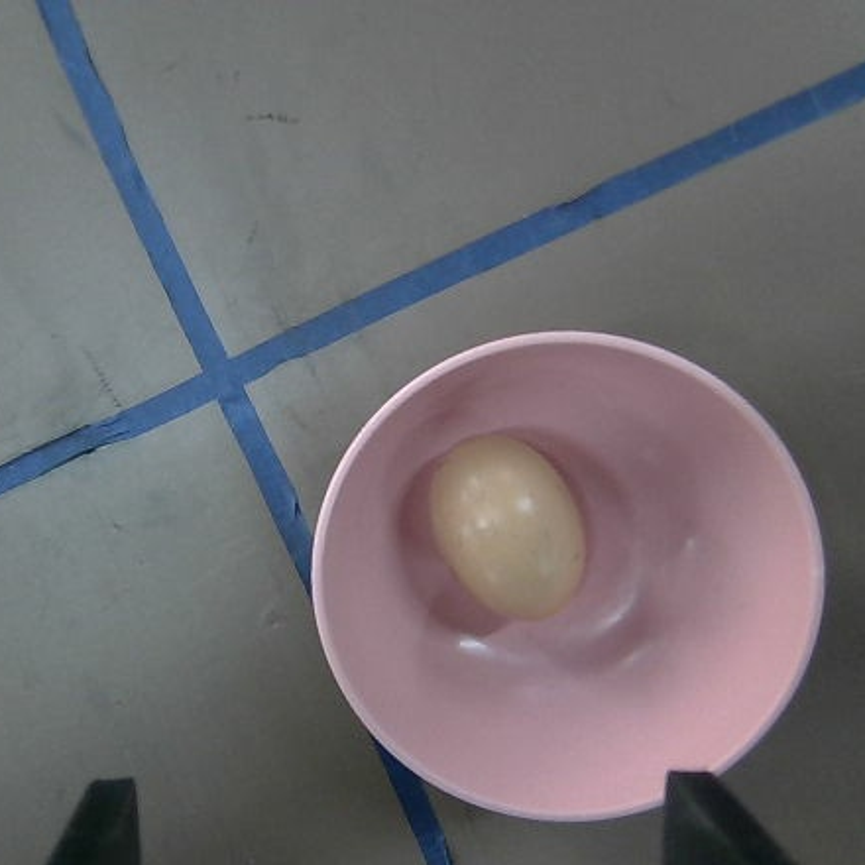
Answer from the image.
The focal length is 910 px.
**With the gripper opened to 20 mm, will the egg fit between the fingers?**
no

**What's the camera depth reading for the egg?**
about 266 mm

